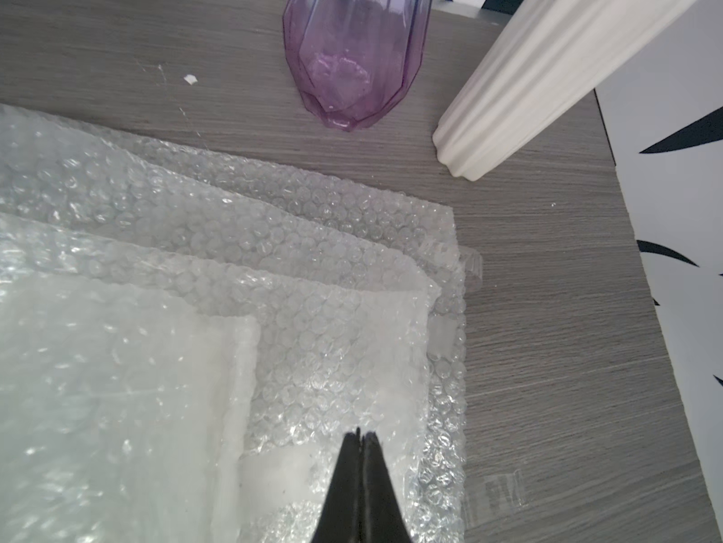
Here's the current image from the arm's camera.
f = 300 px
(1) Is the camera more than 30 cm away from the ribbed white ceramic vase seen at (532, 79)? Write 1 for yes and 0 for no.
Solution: 0
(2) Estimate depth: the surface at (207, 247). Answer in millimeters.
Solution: Roughly 184 mm.
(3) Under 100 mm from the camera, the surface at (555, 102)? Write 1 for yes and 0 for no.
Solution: 0
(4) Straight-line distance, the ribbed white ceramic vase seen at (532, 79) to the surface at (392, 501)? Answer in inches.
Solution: Around 7.8 in, point to point.
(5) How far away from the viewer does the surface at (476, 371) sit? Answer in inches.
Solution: That's 8.4 in.
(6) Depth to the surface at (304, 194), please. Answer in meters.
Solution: About 0.213 m from the camera.
